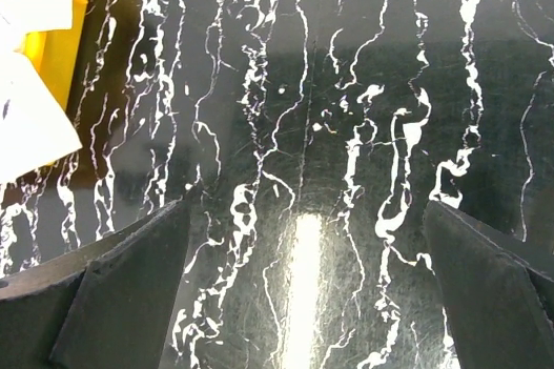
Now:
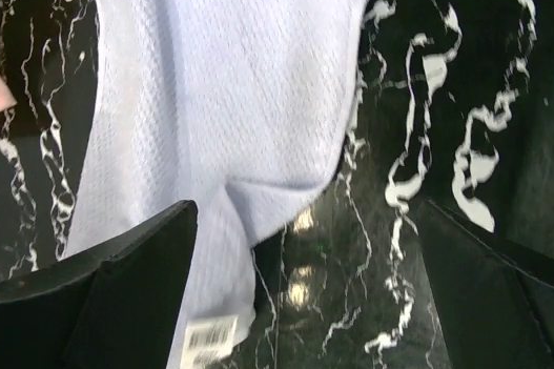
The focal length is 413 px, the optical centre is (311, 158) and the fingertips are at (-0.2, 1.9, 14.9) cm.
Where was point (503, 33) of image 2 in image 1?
[459, 107]
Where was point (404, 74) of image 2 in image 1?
[389, 135]
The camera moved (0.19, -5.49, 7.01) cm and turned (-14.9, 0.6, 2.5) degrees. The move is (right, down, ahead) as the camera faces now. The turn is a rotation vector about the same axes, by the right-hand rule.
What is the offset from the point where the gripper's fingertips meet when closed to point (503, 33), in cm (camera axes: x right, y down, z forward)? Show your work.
Same point in image 1: (459, 107)
Lens distortion: small
Without the rotation = (459, 107) rotated by (14.9, -0.6, -2.5) degrees = (460, -15)
Shift in y = -15 - 33 = -48 px
Pixels from centre = -15 - 158 = -173 px
Depth = (focal length × move down - pixels from centre × move ahead) / shift = (413 × (-5.49) - (-173) × 7.01) / (-48) = (-2267.37 - (-1212.73)) / (-48) = -1054.64 / (-48) = 22.0 cm
Right of the camera ≈ 10.4 cm
Down from the camera ≈ -6.8 cm
From the fingertips = (right, down, depth) - fingertips = (10.4, -6.8, 22.0) - (-0.2, 1.9, 14.9) = (10.6, -8.7, 7.1) cm
Between the fingers? no
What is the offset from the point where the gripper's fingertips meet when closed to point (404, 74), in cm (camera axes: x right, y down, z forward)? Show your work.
Same point in image 1: (389, 135)
Lens distortion: small
Without the rotation = (389, 135) rotated by (14.9, -0.6, -2.5) degrees = (385, 20)
Shift in y = 20 - 74 = -54 px
Pixels from centre = 20 - 158 = -138 px
Depth = (focal length × move down - pixels from centre × move ahead) / shift = (413 × (-5.49) - (-138) × 7.01) / (-54) = (-2267.37 - (-967.38)) / (-54) = -1299.99 / (-54) = 24.1 cm
Right of the camera = (x - centre x) × depth / focal length = (404 - 311) × 24.1 / 413 = 5.4 cm
Down from the camera = (y - centre y) × depth / focal length = (74 - 158) × 24.1 / 413 = -4.9 cm
From the fingertips = (right, down, depth) - fingertips = (5.4, -4.9, 24.1) - (-0.2, 1.9, 14.9) = (5.6, -6.8, 9.2) cm
Between the fingers? no
